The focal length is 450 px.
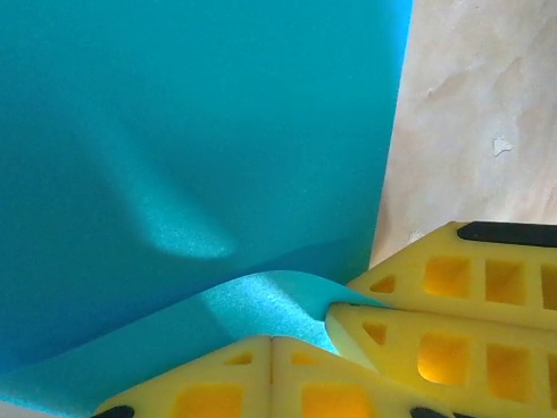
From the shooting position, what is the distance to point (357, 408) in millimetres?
74

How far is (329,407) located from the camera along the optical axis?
7.5 centimetres

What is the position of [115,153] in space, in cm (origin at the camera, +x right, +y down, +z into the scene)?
(-2.6, -0.9, 7.0)

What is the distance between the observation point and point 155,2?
0.07 meters

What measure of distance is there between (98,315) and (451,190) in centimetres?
11.5

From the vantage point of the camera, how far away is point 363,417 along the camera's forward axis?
0.07 metres

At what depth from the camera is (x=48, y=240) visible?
67 mm

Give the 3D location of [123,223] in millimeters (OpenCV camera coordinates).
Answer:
(-26, 2, 74)

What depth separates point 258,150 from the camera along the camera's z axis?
0.290 feet

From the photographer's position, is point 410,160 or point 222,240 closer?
point 222,240

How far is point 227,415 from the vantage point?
75 mm

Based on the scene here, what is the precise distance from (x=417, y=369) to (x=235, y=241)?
0.05 m

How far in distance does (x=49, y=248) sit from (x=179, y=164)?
0.03 metres

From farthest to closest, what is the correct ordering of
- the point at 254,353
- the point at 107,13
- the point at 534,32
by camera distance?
the point at 534,32
the point at 254,353
the point at 107,13

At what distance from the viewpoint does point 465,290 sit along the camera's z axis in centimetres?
10.3

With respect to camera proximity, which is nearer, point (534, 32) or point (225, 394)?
point (225, 394)

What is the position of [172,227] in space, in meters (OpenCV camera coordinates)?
(-0.019, 0.003, 0.081)

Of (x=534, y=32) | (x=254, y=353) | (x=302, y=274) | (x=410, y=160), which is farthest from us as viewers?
(x=534, y=32)

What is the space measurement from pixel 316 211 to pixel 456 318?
0.04 m

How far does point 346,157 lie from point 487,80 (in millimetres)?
68

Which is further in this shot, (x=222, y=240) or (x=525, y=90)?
(x=525, y=90)

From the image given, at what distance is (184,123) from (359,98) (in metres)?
0.05

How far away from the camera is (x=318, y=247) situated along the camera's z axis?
109mm
